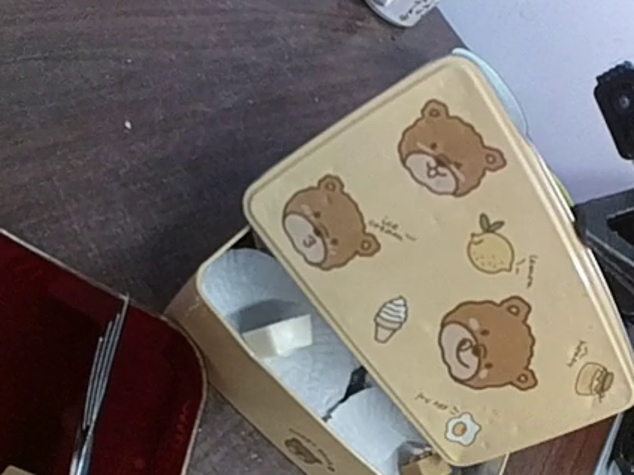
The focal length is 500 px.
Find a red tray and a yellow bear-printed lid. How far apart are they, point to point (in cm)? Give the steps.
Red tray: pixel (41, 317), depth ≈ 18.3 cm
Yellow bear-printed lid: pixel (419, 220), depth ≈ 19.7 cm
Offset in the image plane ≈ 16.7 cm
Depth offset = 19.7 - 18.3 = 1.4 cm
Total distance = √(offset in the image plane² + depth offset²) = √(16.7² + 1.4²) = 16.8 cm
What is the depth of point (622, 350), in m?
0.21
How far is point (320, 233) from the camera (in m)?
0.20
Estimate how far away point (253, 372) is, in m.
0.21
